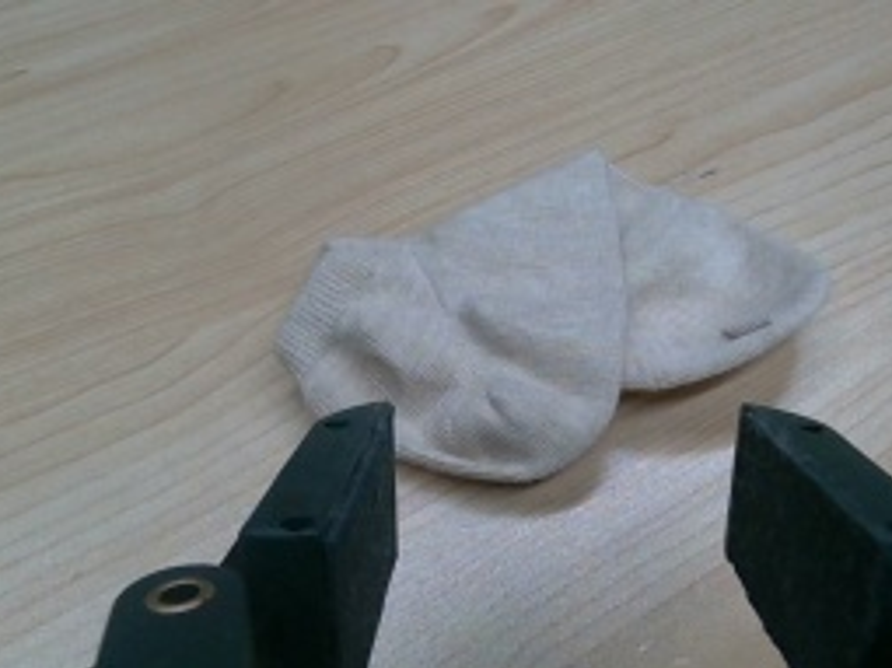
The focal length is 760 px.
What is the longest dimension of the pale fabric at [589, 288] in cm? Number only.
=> 12.4
